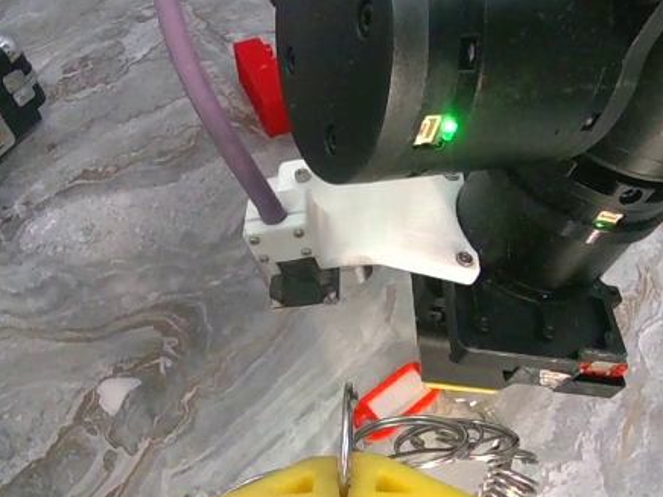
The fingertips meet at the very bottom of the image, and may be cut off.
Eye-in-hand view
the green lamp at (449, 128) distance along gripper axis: 4.3 cm
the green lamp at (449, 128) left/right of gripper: right
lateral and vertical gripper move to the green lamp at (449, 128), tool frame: 2.0 cm right and 4.7 cm up
